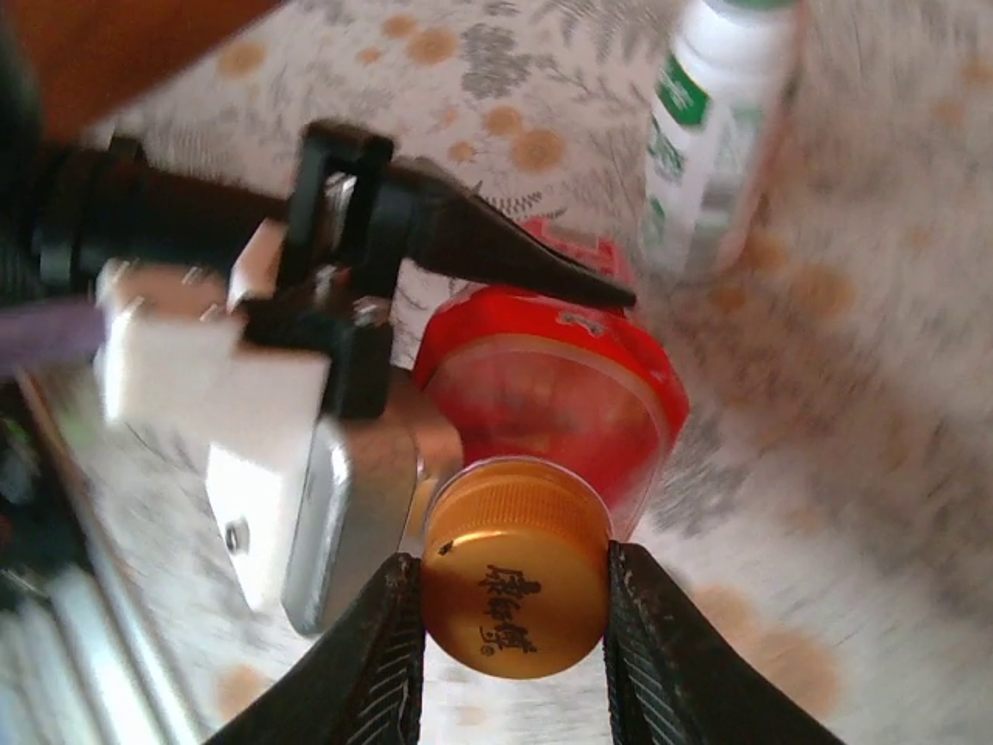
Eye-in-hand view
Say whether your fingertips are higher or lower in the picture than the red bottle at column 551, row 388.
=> lower
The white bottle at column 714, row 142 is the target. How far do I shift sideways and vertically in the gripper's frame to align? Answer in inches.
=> right 3.7 inches, up 1.8 inches
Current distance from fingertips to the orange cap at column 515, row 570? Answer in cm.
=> 1.3 centimetres
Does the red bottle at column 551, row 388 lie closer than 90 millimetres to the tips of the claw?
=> yep
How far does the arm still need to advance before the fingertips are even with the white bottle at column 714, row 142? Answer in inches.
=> 8.6 inches
